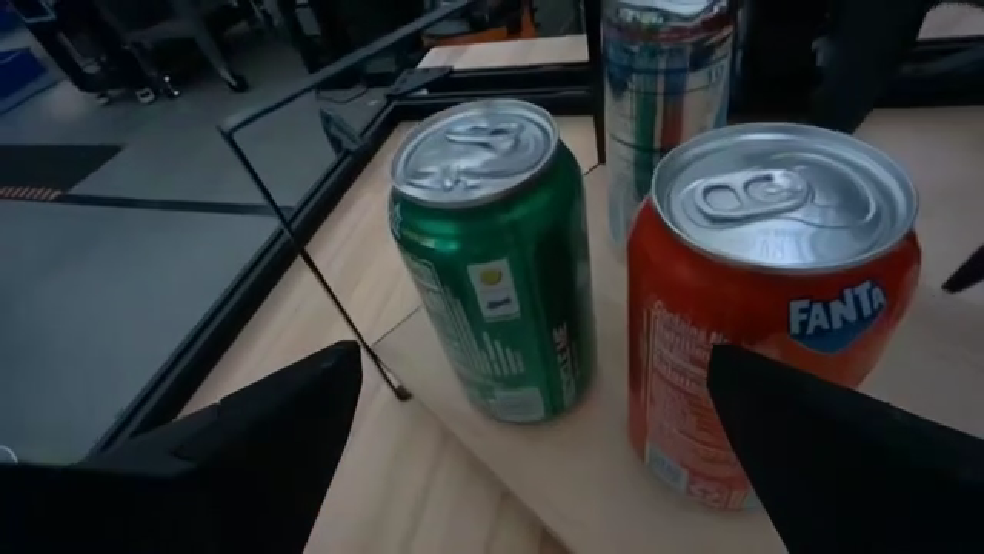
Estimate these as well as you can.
Question: Would lining up on the green can at <492, 263> mean heading right?
Answer: No.

Question: How far must the fingertips go to be at the Fanta can at <771, 308> (inches)?
Answer: Roughly 2.0in.

Question: In the camera's picture, would you move the gripper up or down to point at the green can at <492, 263>?
Answer: Up.

Question: how far do the fingers have to go forward to get to the green can at <492, 263>
(Unit: inches)
Answer: Roughly 1.6in.

